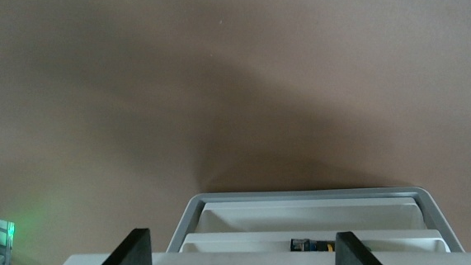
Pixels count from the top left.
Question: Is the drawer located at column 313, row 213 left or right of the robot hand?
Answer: Right.

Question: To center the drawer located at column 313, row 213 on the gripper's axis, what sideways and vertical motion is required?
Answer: Right 6 centimetres, down 7 centimetres.

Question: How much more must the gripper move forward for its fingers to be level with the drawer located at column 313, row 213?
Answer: 19 centimetres.

